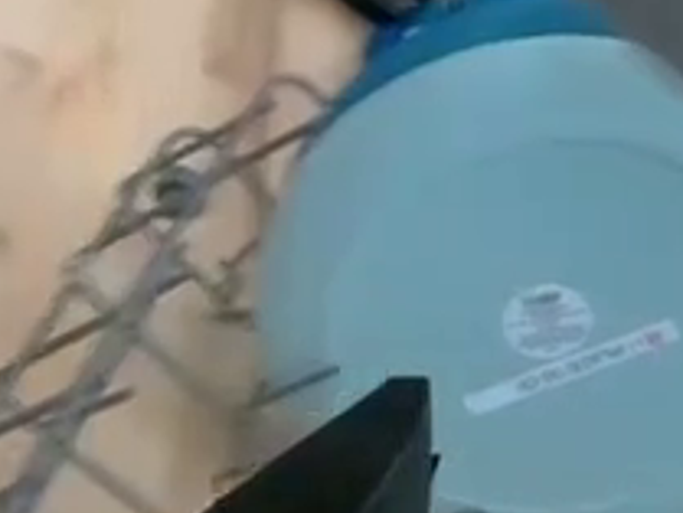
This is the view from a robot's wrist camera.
Question: Depth-wise, which is further back, the surface at (570,57) or the surface at (11,178)? Format: JSON
Answer: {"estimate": "surface at (11,178)"}

Question: Find the distance between the surface at (482,70) and the camera. Answer in inches. Format: JSON
Answer: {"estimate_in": 16.5}

Question: how far is the surface at (570,57) from the surface at (478,393) in real life
Answer in inches. Format: JSON
Answer: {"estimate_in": 5.9}

Question: Report the depth value at the surface at (478,393). Answer in inches. Format: JSON
Answer: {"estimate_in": 18.0}

